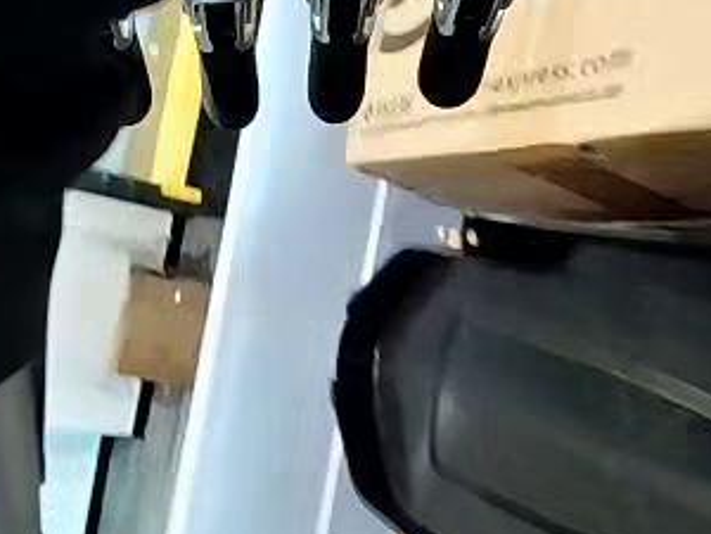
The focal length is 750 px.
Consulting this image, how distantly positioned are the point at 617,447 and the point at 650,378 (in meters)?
0.026

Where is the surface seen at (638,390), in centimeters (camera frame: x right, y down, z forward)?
(9.5, 4.2, 26.2)

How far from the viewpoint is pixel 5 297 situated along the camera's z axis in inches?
2.53

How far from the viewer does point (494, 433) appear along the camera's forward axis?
306mm

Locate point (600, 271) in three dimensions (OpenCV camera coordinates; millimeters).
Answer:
(91, 2, 284)

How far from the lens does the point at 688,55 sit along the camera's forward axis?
22.8 cm

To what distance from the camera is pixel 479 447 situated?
0.309 metres

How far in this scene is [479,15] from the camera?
0.137 m

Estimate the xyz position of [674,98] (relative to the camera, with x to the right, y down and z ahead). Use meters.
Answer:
(0.095, -0.050, 0.229)

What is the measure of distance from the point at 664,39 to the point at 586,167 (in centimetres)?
5.4

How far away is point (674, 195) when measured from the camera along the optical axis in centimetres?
27.0

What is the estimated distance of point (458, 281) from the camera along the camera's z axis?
13.68 inches

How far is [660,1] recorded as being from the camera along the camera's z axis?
241 mm

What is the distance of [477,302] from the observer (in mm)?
333
